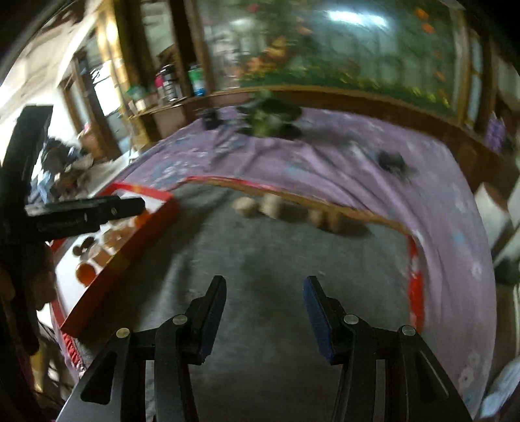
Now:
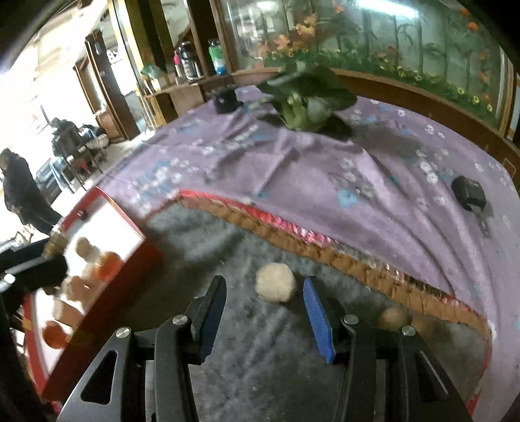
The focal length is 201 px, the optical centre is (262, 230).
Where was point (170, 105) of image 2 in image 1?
[153, 126]
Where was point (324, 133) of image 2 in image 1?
[281, 136]
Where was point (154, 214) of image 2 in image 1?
[171, 190]
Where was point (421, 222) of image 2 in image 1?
[342, 177]
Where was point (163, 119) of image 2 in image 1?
[147, 138]
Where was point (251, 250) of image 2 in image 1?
[236, 197]
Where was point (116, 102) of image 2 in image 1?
[99, 122]
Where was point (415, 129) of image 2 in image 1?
[356, 127]
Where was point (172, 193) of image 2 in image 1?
[181, 179]
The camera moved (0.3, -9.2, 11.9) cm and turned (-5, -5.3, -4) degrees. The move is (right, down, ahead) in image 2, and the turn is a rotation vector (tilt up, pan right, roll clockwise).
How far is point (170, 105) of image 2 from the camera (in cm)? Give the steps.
In image 1: (153, 126)
Lens distortion: too large to triangulate
Depth: about 165.8 cm
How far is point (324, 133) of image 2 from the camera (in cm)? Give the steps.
In image 1: (281, 136)
Lens distortion: too large to triangulate
Depth: about 26.7 cm
